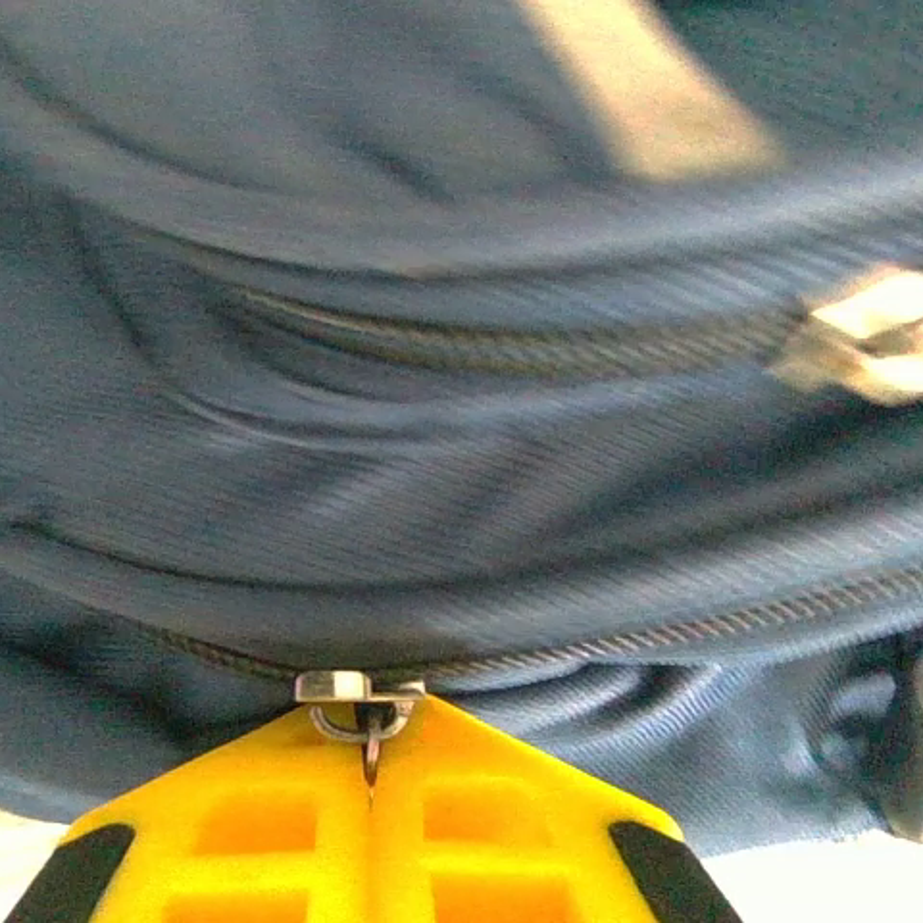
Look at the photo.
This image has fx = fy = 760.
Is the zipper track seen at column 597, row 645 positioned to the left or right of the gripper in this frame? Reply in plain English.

Relative to the gripper, the zipper track seen at column 597, row 645 is on the right.

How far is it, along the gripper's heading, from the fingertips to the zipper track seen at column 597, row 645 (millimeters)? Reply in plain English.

Only counting the approach direction, the zipper track seen at column 597, row 645 is forward of the fingertip plane by 6 millimeters.

